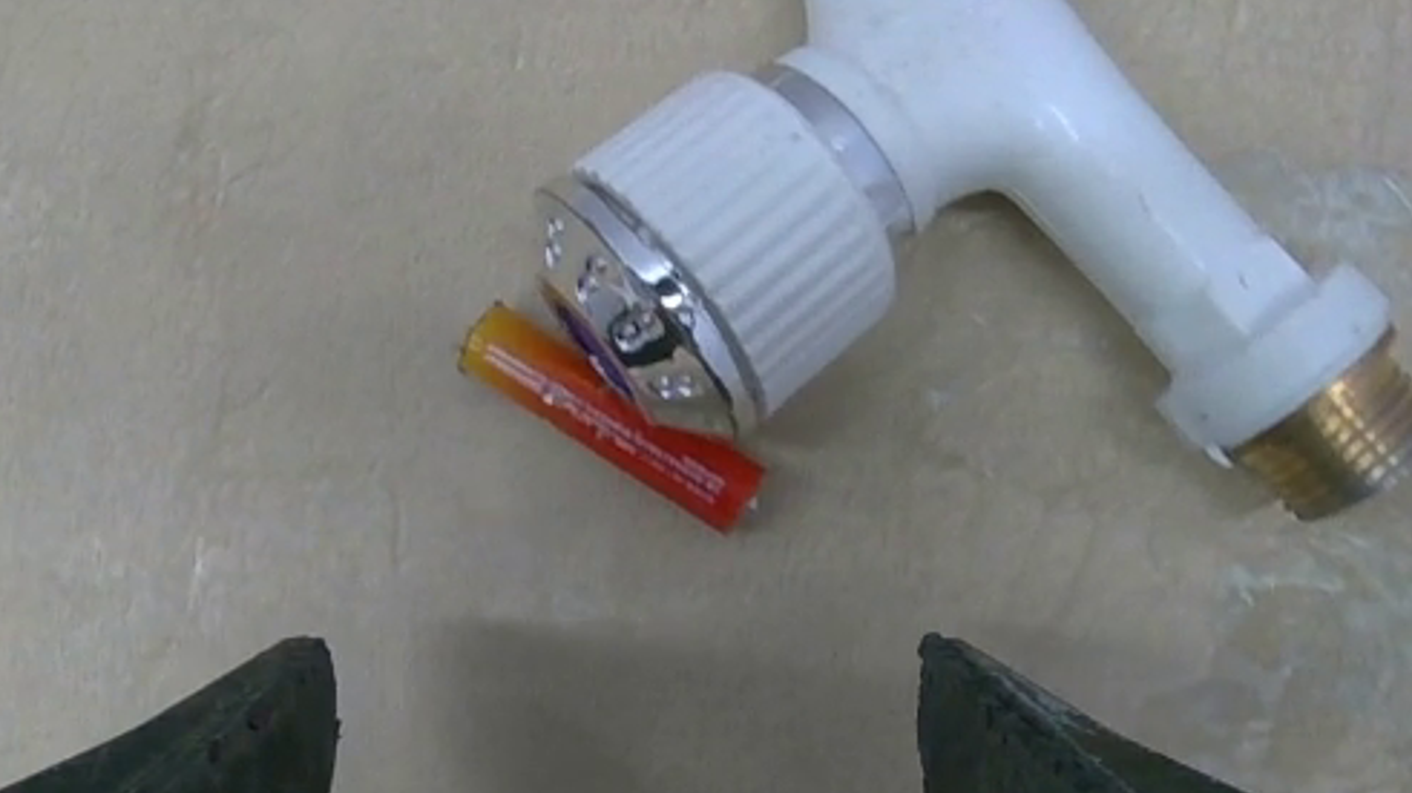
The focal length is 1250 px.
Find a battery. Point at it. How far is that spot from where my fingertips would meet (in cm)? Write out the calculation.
Where the fingertips would meet: at (625, 672), depth ≈ 14.8 cm
Battery: at (694, 478), depth ≈ 16.0 cm
Forward = object depth − fingertip depth = 16.0 − 14.8 = 1.2 cm
Right of the fingertips ≈ 0.9 cm
Down from the fingertips ≈ -2.3 cm
Straight-line distance = √(forward² + right² + down²) = √(1.2² + 0.9² + (-2.3)²) = 2.7 cm
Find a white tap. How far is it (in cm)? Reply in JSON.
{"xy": [1010, 119], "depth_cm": 14.6}
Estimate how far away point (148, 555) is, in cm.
17.6
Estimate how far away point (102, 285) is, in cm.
17.9
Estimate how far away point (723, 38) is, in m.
0.173
